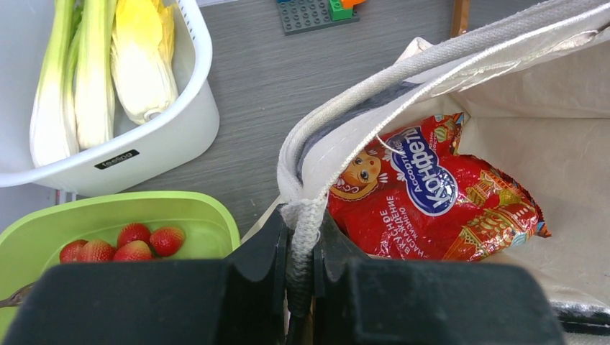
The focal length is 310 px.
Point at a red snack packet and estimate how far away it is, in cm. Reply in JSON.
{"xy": [424, 204], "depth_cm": 32.9}
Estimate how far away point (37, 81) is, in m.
0.441
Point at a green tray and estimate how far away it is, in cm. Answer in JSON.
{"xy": [92, 218], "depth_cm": 37.1}
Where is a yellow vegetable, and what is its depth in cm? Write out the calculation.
Location: (142, 32)
Endpoints: (111, 63), (171, 60)
Apparent size = √((171 - 111)² + (63 - 60)²) = 60 px
Actual size ≈ 8.0 cm
Distance from the camera = focal length · actual size / apparent size = 310 · 8.0 / 60 = 41.3 cm
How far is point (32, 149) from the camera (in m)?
0.369
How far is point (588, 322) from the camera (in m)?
0.241
